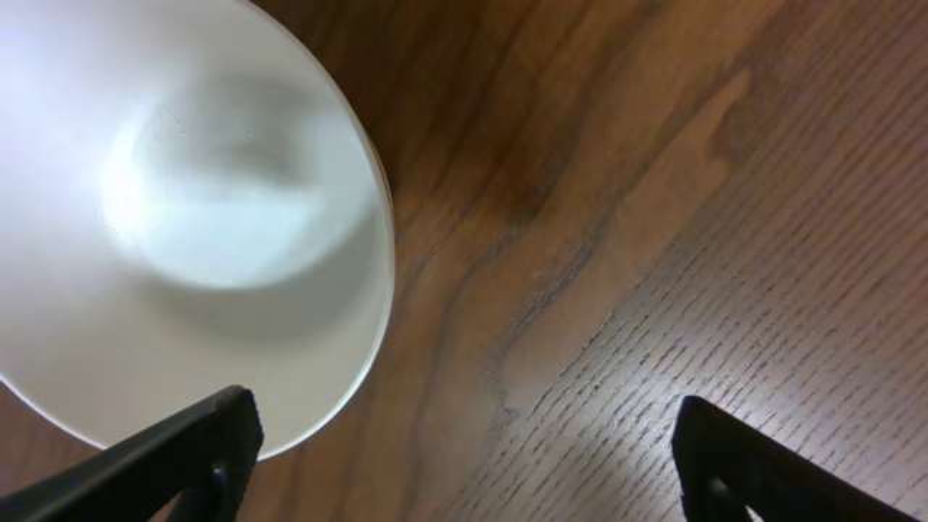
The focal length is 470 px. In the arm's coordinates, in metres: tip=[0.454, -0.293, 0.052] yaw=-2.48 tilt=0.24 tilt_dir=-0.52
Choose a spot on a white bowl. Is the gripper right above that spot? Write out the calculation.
White bowl: at (197, 224)
Spot straight below the gripper: (478, 328)
Error right in the image ≈ -0.094 m
Error up in the image ≈ 0.033 m
Image right, in the arm's axes = (cos(yaw), sin(yaw)) = (cos(-2.48), sin(-2.48)) = (-0.789, -0.614)
Image up, in the arm's axes = (-sin(yaw), cos(yaw)) = (0.614, -0.789)
Move = error right × image right + error up × image up = -0.094 × (-0.789, -0.614) + 0.033 × (0.614, -0.789) = (0.094, 0.032) m
Target = tip + move = (0.454, -0.293) + (0.094, 0.032) = (0.548, -0.261) m
Length of the move = √(0.094² + 0.032²) = 0.099 m
Lined up (within 0.02 m)? 0.099 ≥ 0.02, so no
